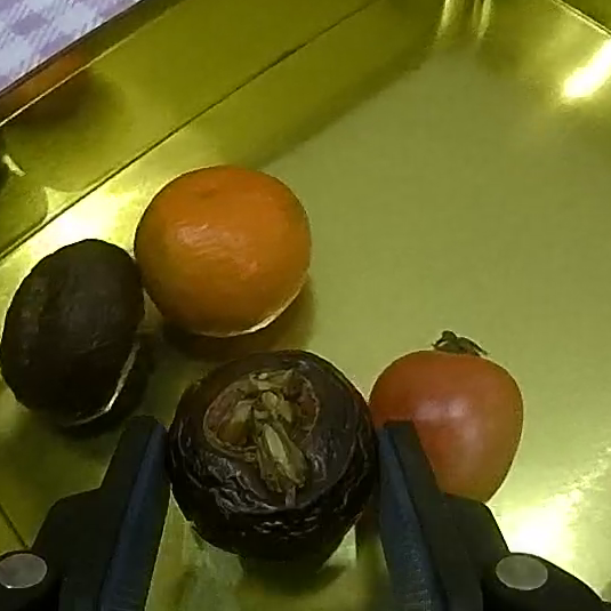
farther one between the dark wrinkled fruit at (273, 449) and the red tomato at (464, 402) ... the red tomato
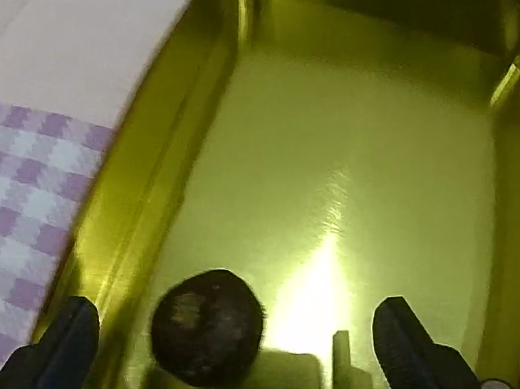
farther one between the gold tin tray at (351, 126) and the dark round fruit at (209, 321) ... the gold tin tray
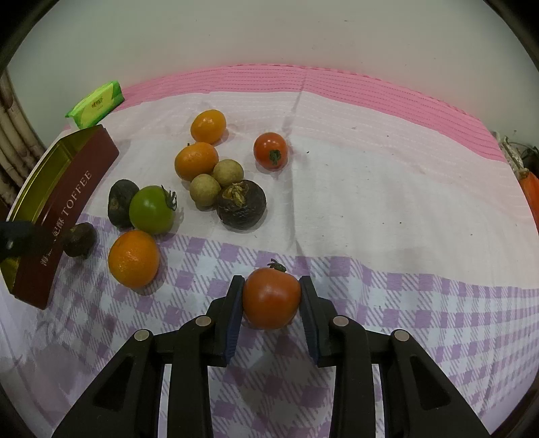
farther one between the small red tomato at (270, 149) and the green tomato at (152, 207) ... the small red tomato
